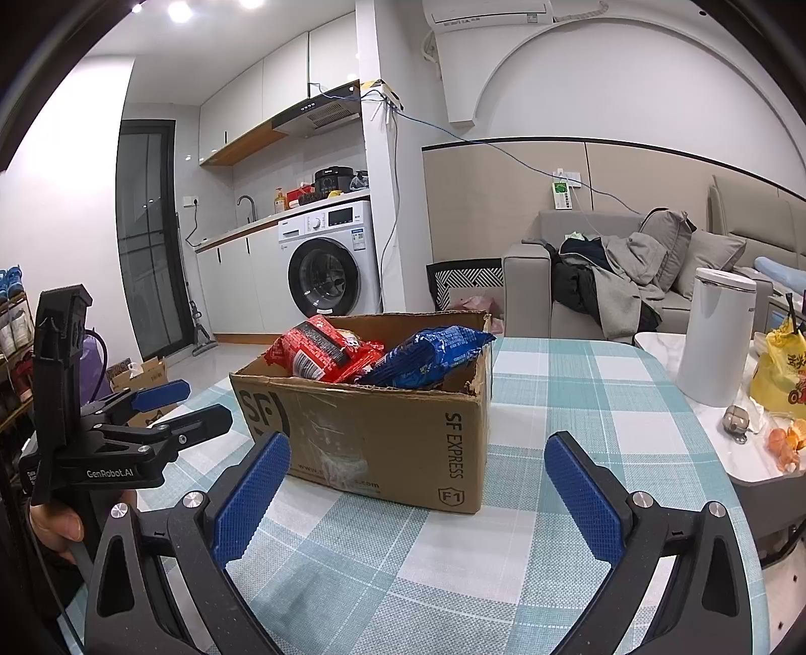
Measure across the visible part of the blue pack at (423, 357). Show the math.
True size ≈ 2.8 cm
Edge pixels: (410, 337), (440, 381)
Size in the image = √((440 − 410)² + (381 − 337)²) = 53 px
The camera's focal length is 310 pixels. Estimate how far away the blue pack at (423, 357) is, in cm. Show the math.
Depth = focal length × true size ÷ size in the image = 310 × 2.8 ÷ 53 = 16.4 cm
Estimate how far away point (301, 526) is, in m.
0.189
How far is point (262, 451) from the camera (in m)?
0.085
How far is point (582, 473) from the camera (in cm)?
7.6
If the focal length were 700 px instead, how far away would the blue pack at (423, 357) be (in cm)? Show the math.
Depth = focal length × true size ÷ size in the image = 700 × 2.8 ÷ 53 = 37.0 cm
